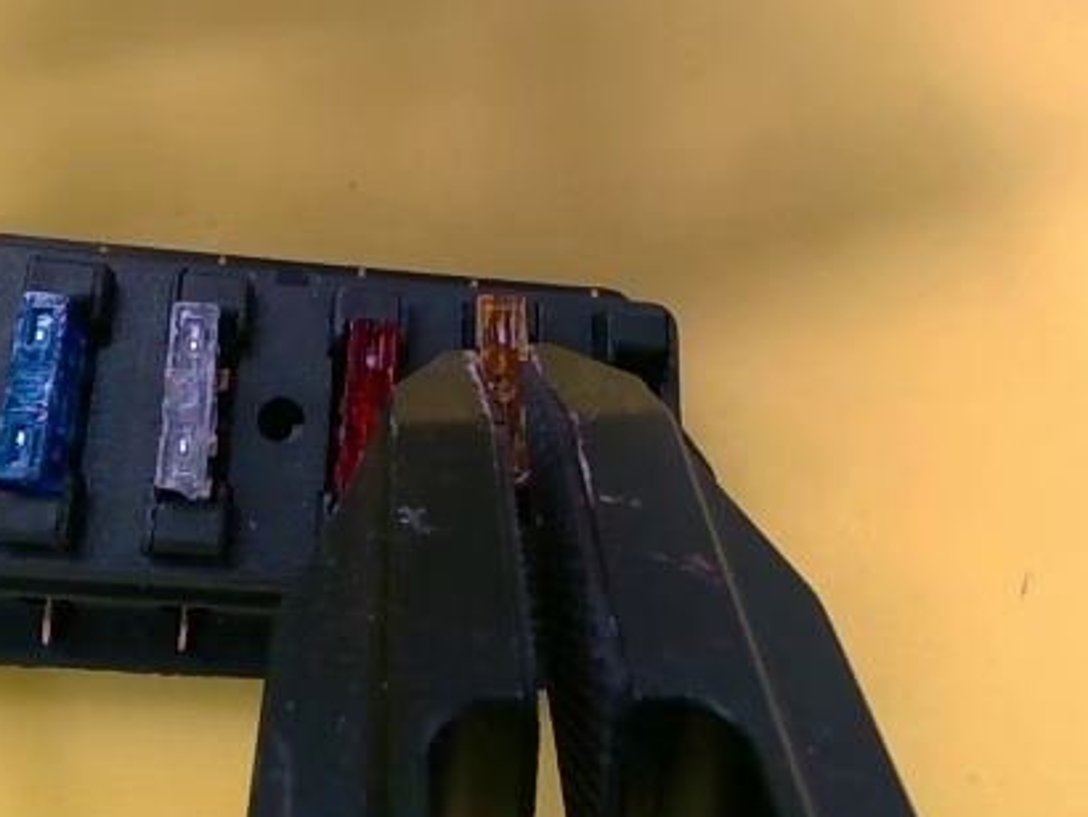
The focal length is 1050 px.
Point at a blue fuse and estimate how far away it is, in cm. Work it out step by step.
Position in the image: (46, 364)
Edges: (26, 490), (61, 294)
Apparent size = √((61 − 26)² + (490 − 294)²) = 199 px
Actual size ≈ 2.2 cm
Depth = focal length × actual size / apparent size = 1050 × 2.2 / 199 = 11.6 cm
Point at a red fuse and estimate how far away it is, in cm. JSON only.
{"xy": [375, 338], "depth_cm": 12.3}
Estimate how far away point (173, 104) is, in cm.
15.3
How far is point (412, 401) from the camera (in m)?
0.081
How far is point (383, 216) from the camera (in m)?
0.152
